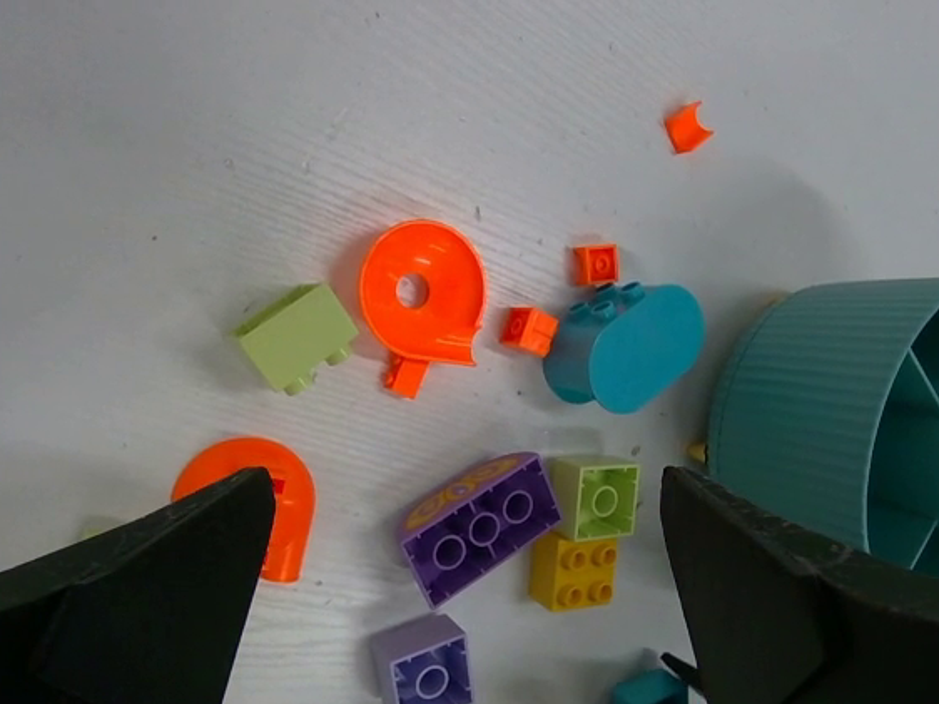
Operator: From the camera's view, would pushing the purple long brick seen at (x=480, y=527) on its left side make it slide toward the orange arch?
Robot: no
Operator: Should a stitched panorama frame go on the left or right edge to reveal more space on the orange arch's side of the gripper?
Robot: left
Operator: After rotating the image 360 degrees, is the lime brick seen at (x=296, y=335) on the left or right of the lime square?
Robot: left
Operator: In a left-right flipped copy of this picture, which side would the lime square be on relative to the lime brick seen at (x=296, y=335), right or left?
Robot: left
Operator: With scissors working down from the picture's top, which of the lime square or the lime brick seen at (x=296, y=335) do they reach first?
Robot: the lime brick
